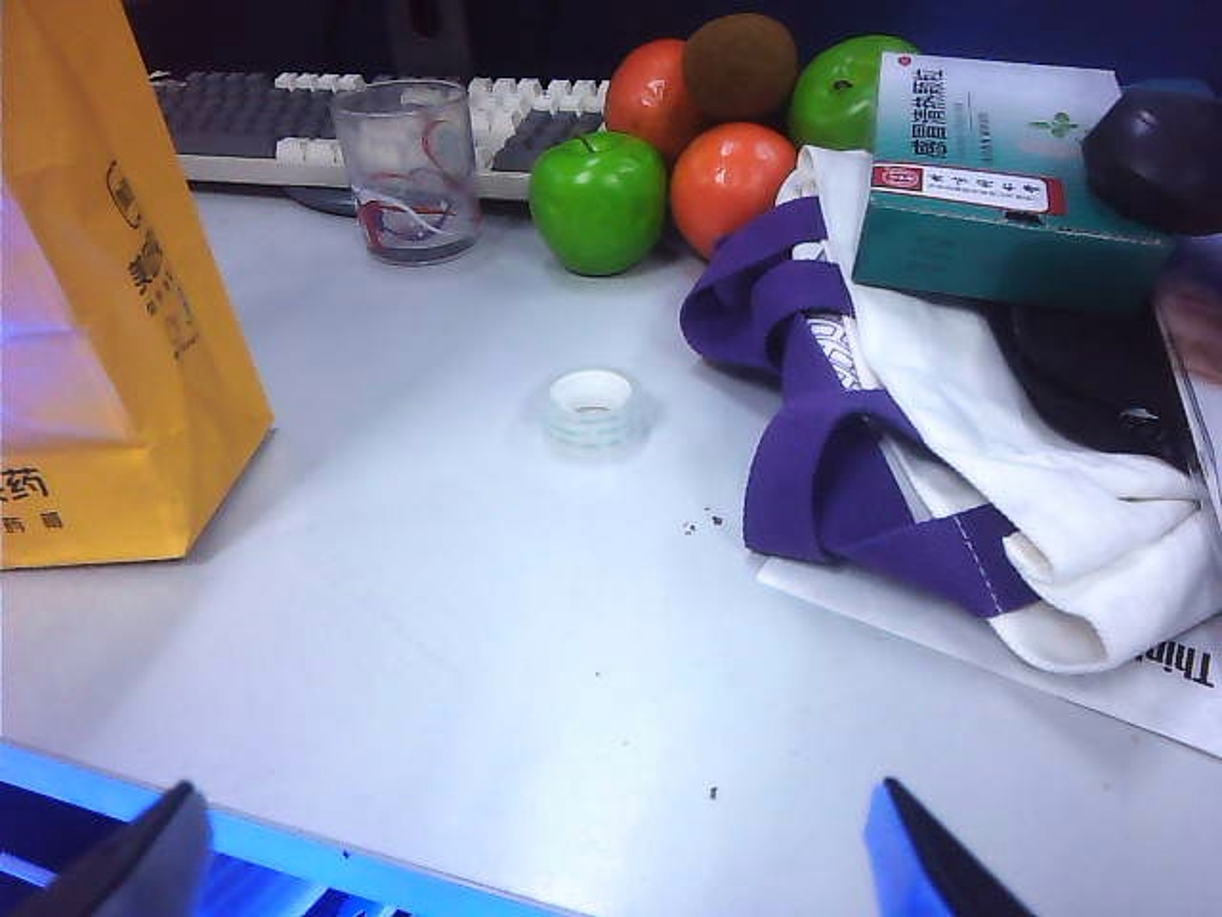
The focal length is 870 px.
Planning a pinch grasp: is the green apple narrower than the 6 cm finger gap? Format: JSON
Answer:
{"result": false}
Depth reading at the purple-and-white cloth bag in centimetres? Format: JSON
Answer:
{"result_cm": 28.6}
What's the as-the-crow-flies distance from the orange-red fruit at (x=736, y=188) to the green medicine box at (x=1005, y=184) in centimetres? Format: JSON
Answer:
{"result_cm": 16.4}
